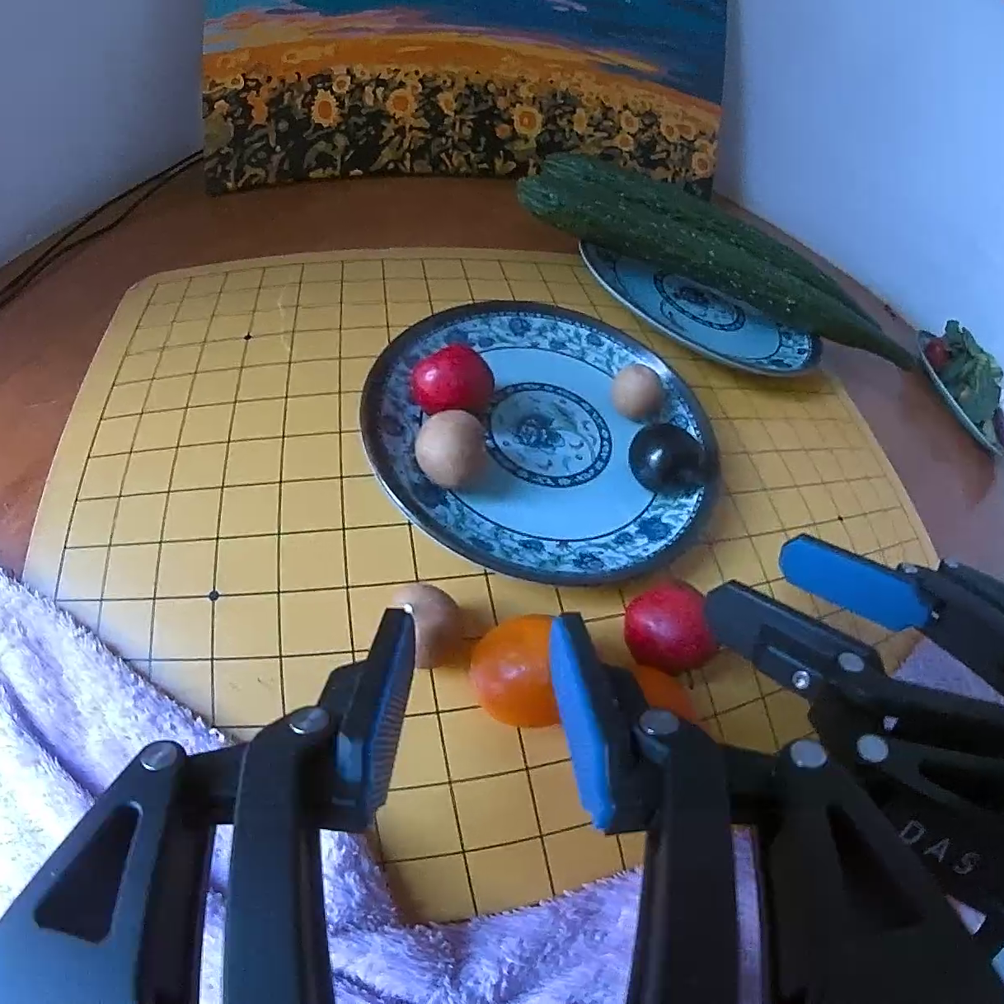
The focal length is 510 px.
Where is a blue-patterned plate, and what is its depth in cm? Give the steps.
Pixel: (556, 510)
Edge pixels: (376, 361), (700, 523)
Apparent size = √((700 − 376)² + (523 − 361)²) = 362 px
Physical size ≈ 14.4 cm
Depth = focal length × physical size ÷ apparent size = 510 × 14.4 ÷ 362 = 20.3 cm
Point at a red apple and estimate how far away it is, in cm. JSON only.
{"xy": [666, 633], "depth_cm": 14.0}
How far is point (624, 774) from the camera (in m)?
0.068
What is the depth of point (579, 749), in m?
0.083
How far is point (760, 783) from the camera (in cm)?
6.1
